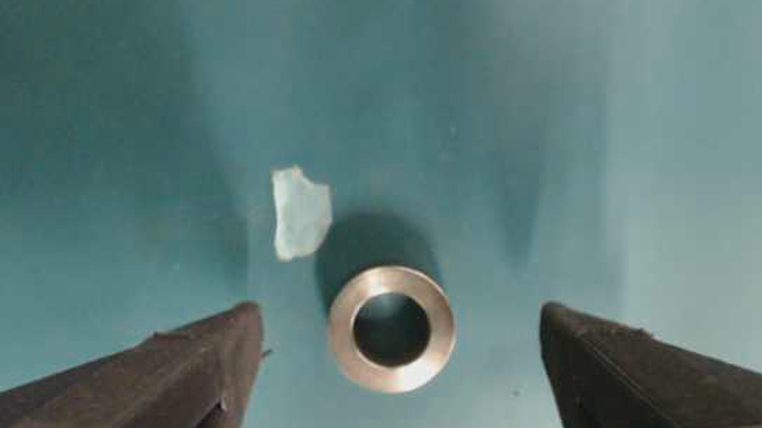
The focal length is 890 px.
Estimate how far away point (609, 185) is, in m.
0.184
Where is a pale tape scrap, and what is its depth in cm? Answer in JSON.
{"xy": [301, 211], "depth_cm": 18.1}
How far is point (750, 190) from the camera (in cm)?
18.5
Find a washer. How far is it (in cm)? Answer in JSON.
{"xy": [393, 329], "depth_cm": 18.5}
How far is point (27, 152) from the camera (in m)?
0.176
